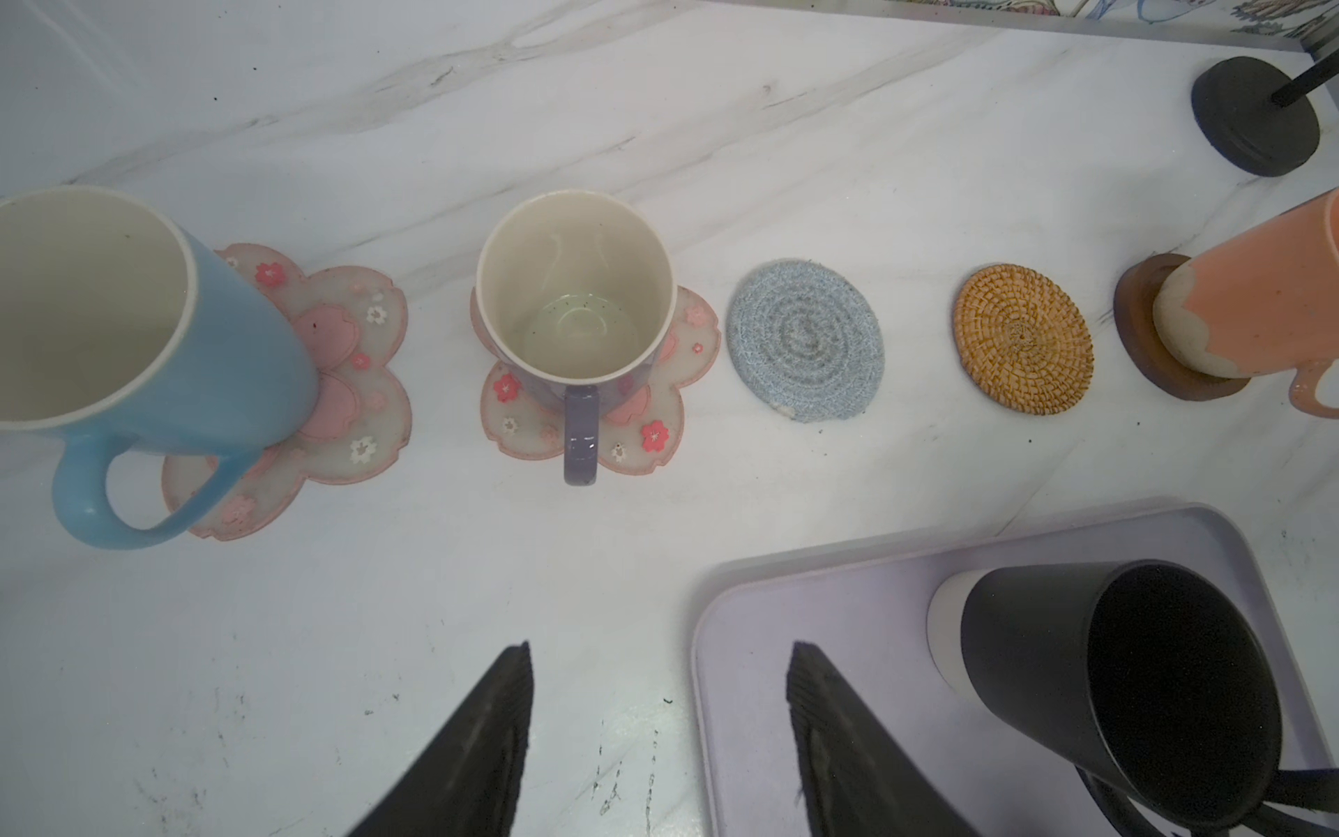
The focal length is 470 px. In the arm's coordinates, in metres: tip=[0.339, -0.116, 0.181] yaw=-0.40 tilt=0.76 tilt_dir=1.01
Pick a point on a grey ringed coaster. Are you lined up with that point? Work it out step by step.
Grey ringed coaster: at (805, 341)
Where the gripper would land, going straight down: (616, 597)
Gap right in the picture ≈ 0.119 m
Gap up in the picture ≈ 0.147 m
Picture right, in the arm's axes = (cos(yaw), sin(yaw)) = (cos(-0.40), sin(-0.40)) = (0.921, -0.389)
Picture up, in the arm's axes = (-sin(yaw), cos(yaw)) = (0.389, 0.921)
Move = gap right × picture right + gap up × picture up = 0.119 × (0.921, -0.389) + 0.147 × (0.389, 0.921) = (0.167, 0.089) m
Target = tip + move = (0.339, -0.116) + (0.167, 0.089) = (0.506, -0.027) m
Length of the move = √(0.167² + 0.089²) = 0.189 m
Lined up (within 0.02 m)? 0.189 ≥ 0.02, so no
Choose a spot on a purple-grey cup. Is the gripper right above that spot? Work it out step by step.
Purple-grey cup: at (572, 289)
Where the gripper would land, going straight down: (616, 597)
Gap right in the picture ≈ -0.032 m
Gap up in the picture ≈ 0.165 m
Picture right, in the arm's axes = (cos(yaw), sin(yaw)) = (cos(-0.40), sin(-0.40)) = (0.921, -0.389)
Picture up, in the arm's axes = (-sin(yaw), cos(yaw)) = (0.389, 0.921)
Move = gap right × picture right + gap up × picture up = -0.032 × (0.921, -0.389) + 0.165 × (0.389, 0.921) = (0.035, 0.164) m
Target = tip + move = (0.339, -0.116) + (0.035, 0.164) = (0.374, 0.048) m
Length of the move = √(0.035² + 0.164²) = 0.168 m
Lined up (within 0.02 m)? 0.168 ≥ 0.02, so no
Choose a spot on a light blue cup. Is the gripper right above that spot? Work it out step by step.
Light blue cup: at (238, 347)
Where the gripper would land, going straight down: (616, 597)
Gap right in the picture ≈ -0.155 m
Gap up in the picture ≈ 0.095 m
Picture right, in the arm's axes = (cos(yaw), sin(yaw)) = (cos(-0.40), sin(-0.40)) = (0.921, -0.389)
Picture up, in the arm's axes = (-sin(yaw), cos(yaw)) = (0.389, 0.921)
Move = gap right × picture right + gap up × picture up = -0.155 × (0.921, -0.389) + 0.095 × (0.389, 0.921) = (-0.106, 0.148) m
Target = tip + move = (0.339, -0.116) + (-0.106, 0.148) = (0.233, 0.032) m
Length of the move = √((-0.106)² + 0.148²) = 0.182 m
Lined up (within 0.02 m)? 0.182 ≥ 0.02, so no
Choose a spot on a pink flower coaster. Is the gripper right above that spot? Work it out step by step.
Pink flower coaster: at (348, 347)
Where the gripper would land, going straight down: (616, 597)
Gap right in the picture ≈ -0.156 m
Gap up in the picture ≈ 0.128 m
Picture right, in the arm's axes = (cos(yaw), sin(yaw)) = (cos(-0.40), sin(-0.40)) = (0.921, -0.389)
Picture up, in the arm's axes = (-sin(yaw), cos(yaw)) = (0.389, 0.921)
Move = gap right × picture right + gap up × picture up = -0.156 × (0.921, -0.389) + 0.128 × (0.389, 0.921) = (-0.094, 0.179) m
Target = tip + move = (0.339, -0.116) + (-0.094, 0.179) = (0.245, 0.063) m
Length of the move = √((-0.094)² + 0.179²) = 0.202 m
Lined up (within 0.02 m)? 0.202 ≥ 0.02, so no
